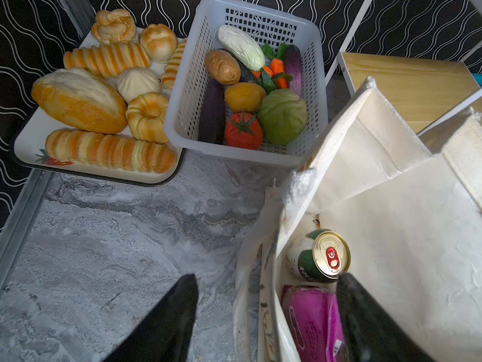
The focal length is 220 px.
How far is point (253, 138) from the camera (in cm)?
38.7
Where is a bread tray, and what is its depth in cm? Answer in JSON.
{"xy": [39, 124], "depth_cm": 36.7}
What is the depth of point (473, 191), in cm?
18.3
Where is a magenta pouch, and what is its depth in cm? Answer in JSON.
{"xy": [309, 302], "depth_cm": 22.9}
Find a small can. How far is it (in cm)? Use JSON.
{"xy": [318, 252], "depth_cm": 28.3}
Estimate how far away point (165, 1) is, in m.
0.47
